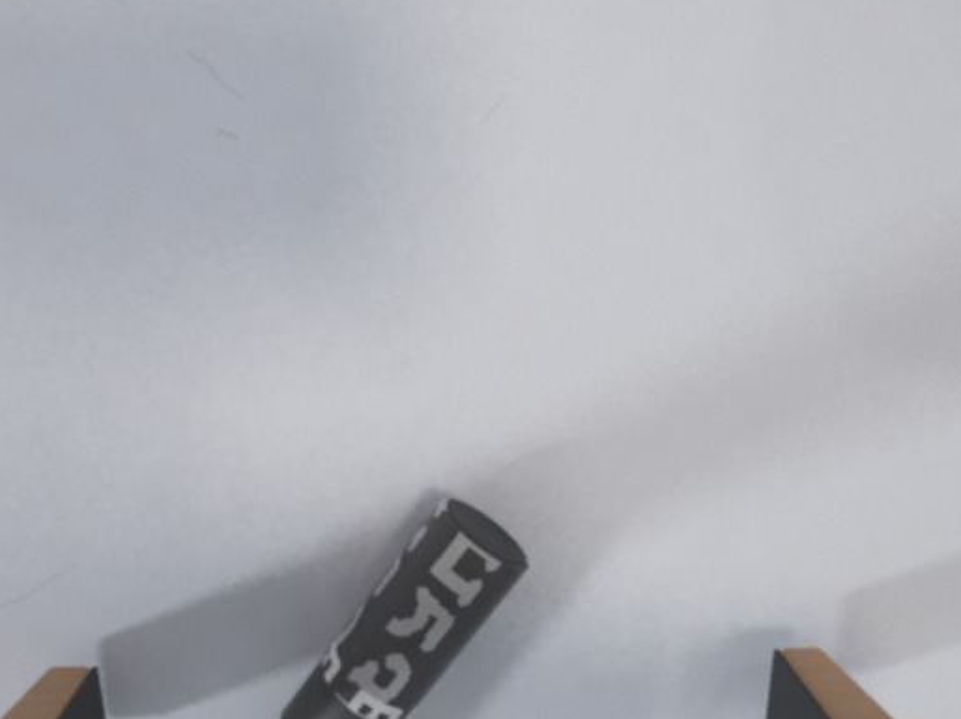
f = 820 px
* **EE-frame vertical error the battery:** Up by 1 cm.
* **point (930, 594) in-plane TCP correction:** Right by 7 cm, up by 1 cm.
* **point (481, 238) from fingertips, gripper axes:** Right by 1 cm, up by 6 cm, forward by 1 cm.
